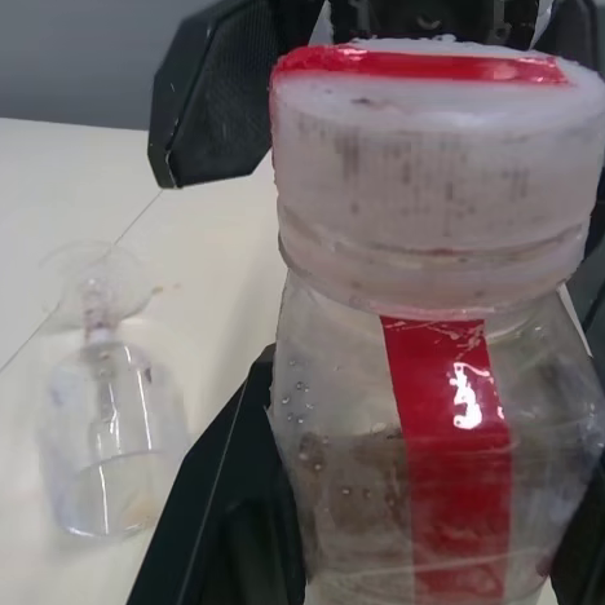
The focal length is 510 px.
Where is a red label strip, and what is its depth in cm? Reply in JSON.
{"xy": [454, 427], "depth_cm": 5.6}
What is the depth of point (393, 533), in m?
0.062
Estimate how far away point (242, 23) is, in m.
0.092
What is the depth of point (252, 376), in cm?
7.4
